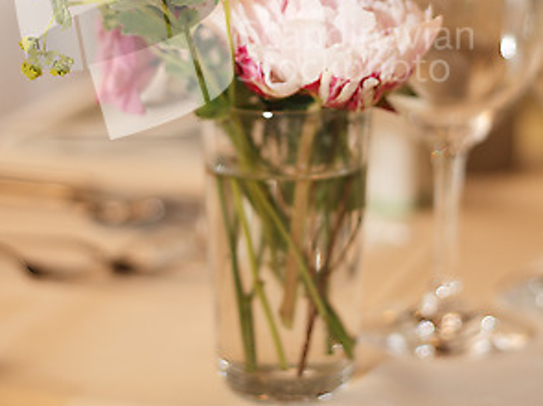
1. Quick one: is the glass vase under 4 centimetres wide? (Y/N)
N
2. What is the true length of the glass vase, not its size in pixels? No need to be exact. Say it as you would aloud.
twelve centimetres
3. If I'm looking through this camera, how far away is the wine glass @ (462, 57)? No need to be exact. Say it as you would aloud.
seventy-seven centimetres
